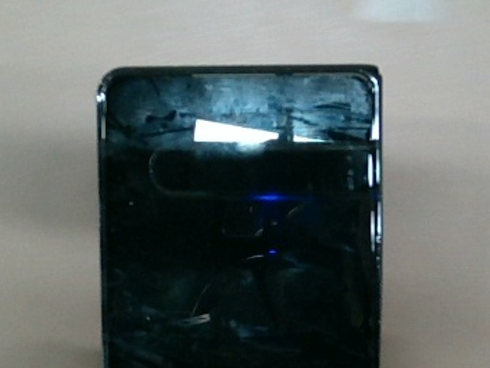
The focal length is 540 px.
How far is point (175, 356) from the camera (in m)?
0.133
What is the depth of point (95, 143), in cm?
18.0
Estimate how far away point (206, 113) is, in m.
0.129
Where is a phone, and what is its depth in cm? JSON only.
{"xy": [240, 171], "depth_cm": 12.9}
